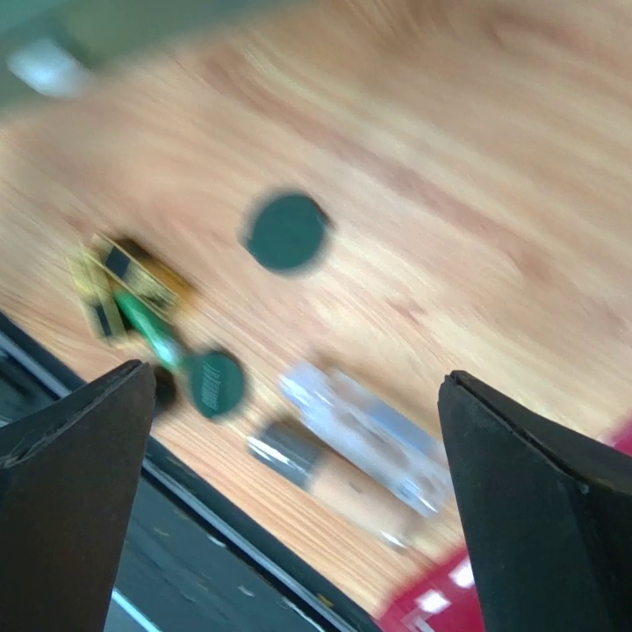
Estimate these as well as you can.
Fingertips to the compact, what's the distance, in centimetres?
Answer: 22.7
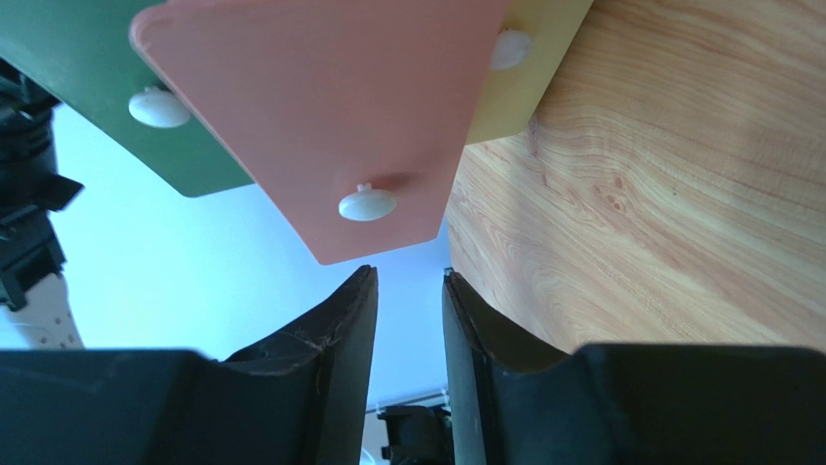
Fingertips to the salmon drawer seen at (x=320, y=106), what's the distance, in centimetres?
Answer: 6.9
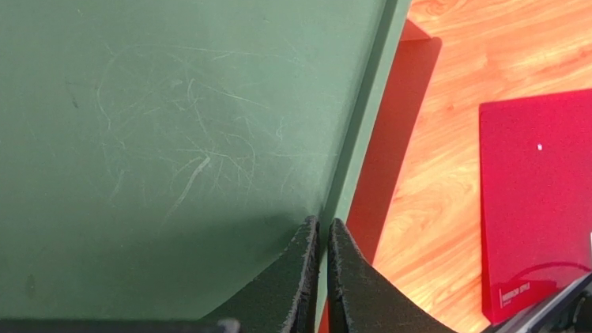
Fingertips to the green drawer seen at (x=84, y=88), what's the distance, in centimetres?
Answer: 7.3
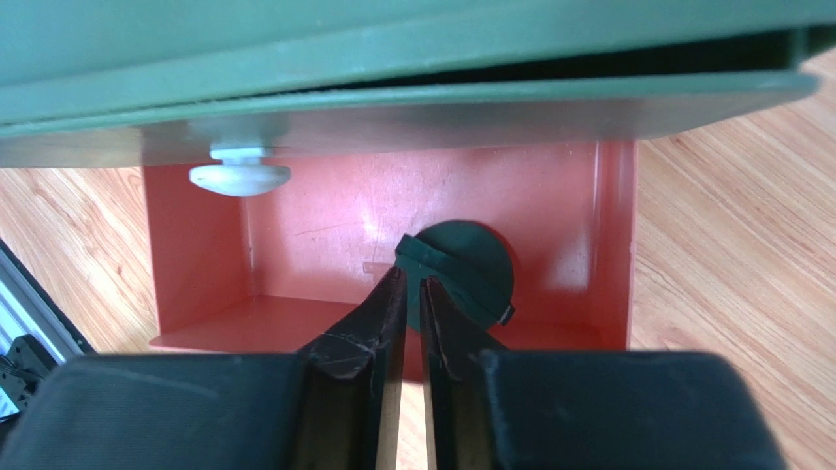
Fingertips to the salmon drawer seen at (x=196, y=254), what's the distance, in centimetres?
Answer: 13.3
